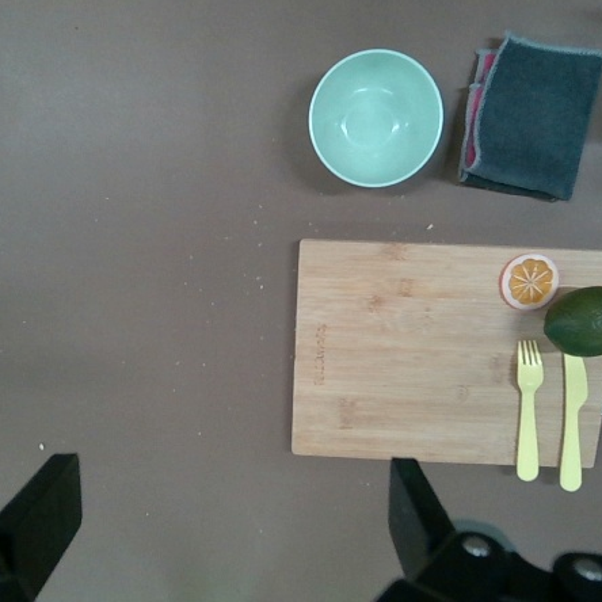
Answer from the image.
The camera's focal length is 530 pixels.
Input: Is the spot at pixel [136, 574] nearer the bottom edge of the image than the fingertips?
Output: Yes.
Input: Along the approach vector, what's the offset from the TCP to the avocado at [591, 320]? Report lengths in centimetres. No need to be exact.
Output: 31 cm.
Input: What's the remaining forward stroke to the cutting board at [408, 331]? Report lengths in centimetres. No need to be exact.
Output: 38 cm.
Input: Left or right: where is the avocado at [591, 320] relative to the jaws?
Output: Right.
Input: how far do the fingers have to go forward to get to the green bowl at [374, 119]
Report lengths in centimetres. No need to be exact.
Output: 37 cm.
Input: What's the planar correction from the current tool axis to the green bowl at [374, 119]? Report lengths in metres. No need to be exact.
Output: Right 0.11 m, then up 0.17 m.
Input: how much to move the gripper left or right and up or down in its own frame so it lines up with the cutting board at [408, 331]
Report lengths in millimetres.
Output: Right 153 mm, then down 39 mm.
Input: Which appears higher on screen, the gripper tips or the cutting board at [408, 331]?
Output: The cutting board at [408, 331].
